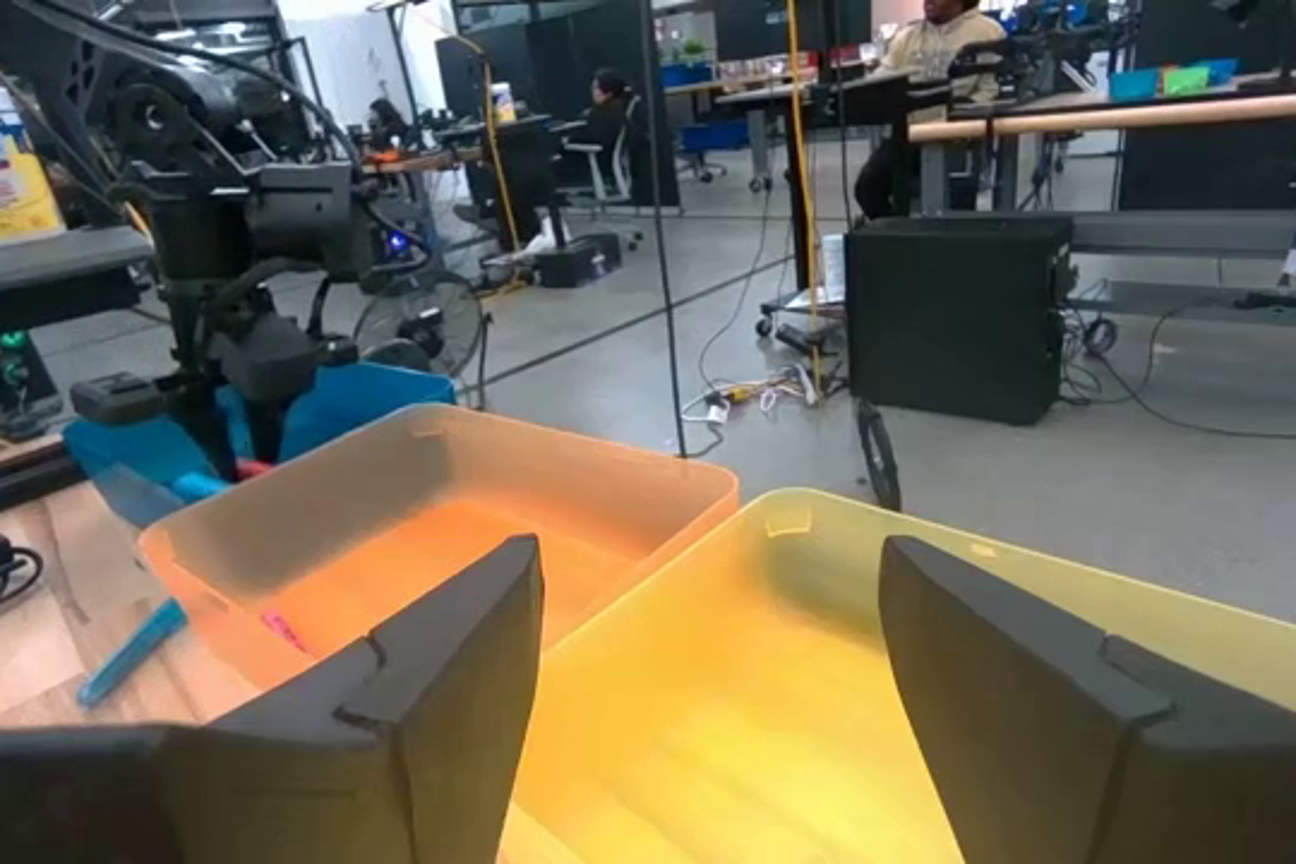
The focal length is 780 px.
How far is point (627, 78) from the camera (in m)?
4.96
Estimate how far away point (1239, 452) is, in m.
2.01
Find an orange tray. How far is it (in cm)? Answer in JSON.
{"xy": [296, 560], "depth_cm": 45.4}
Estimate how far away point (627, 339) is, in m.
3.82
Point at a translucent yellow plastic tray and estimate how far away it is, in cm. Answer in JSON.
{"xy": [723, 752], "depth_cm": 29.5}
